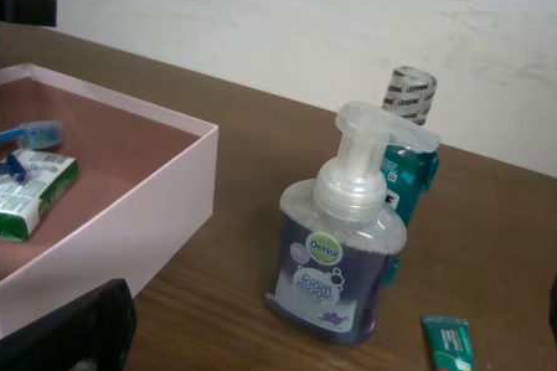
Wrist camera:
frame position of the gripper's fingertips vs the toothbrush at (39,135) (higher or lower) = Lower.
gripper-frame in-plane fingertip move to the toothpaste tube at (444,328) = 87 millimetres right, 171 millimetres down.
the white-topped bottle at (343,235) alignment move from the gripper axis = 9 millimetres right, 67 millimetres down.
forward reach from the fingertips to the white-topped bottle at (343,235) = 119 millimetres.
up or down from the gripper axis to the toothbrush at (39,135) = Down.
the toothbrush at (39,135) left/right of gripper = Left.
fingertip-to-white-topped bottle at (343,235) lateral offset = 9 millimetres right.
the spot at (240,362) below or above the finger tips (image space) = Below.
